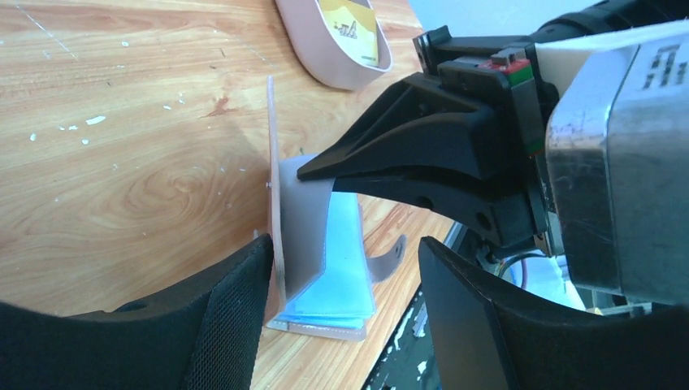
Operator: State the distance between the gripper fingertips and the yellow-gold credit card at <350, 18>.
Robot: 24.7 cm.
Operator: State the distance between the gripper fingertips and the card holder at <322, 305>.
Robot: 7.5 cm.
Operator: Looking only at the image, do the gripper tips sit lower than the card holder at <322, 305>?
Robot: No.
